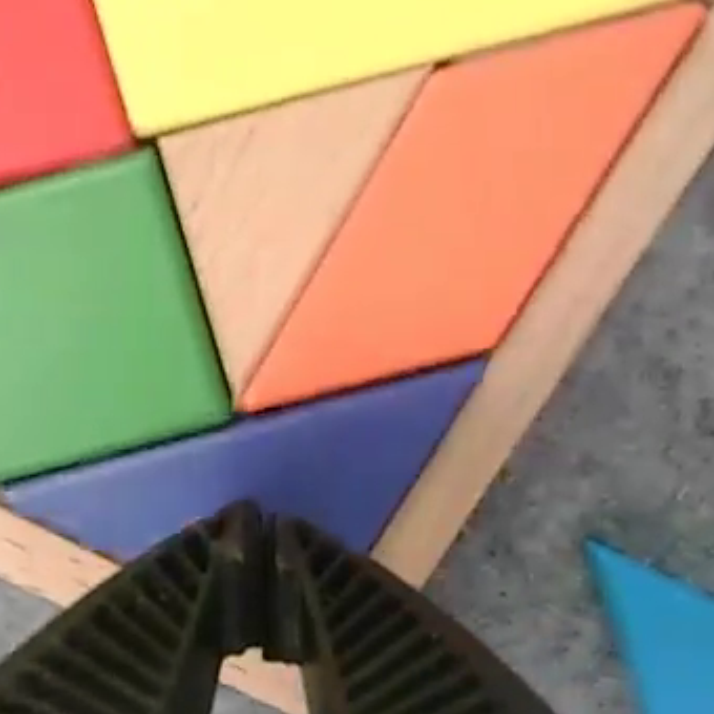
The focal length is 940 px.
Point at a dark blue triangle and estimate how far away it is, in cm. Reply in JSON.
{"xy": [250, 467], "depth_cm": 12.5}
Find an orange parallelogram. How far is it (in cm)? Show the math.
Pixel: (484, 194)
Endpoints: (384, 152), (551, 257)
Span in pixels = sqrt((551 - 384)^2 + (257 - 152)^2) = 197 px
Actual span ≈ 2.5 cm
Depth = focal length * actual span / span in pixels = 940 * 2.5 / 197 = 11.9 cm
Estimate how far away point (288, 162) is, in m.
0.115
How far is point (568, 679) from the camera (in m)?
0.146
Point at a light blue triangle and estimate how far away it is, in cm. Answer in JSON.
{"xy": [696, 666], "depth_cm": 13.7}
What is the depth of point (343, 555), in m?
0.113
